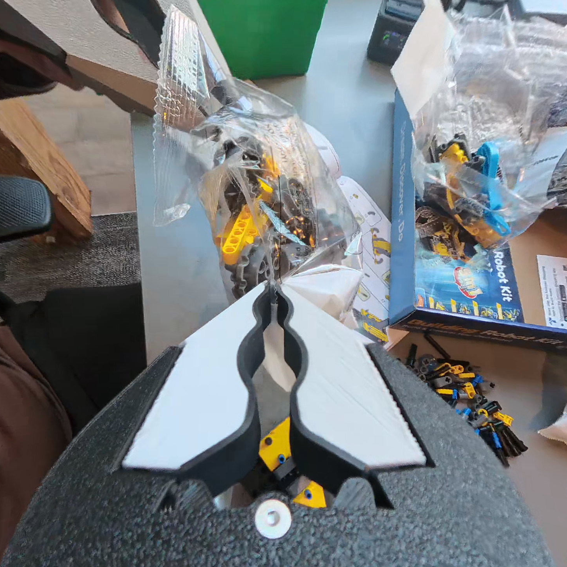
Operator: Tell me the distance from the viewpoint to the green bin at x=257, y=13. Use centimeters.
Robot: Depth: 36.3 cm.
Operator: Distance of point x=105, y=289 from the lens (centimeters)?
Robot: Roughly 45.1 cm.
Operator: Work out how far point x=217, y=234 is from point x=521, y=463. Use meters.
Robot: Straight line: 0.340 m.
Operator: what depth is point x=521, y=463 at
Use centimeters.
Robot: Somewhere near 27.9 cm.
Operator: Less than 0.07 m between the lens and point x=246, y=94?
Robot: No
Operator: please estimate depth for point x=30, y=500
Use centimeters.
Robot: Estimated at 26.0 cm.
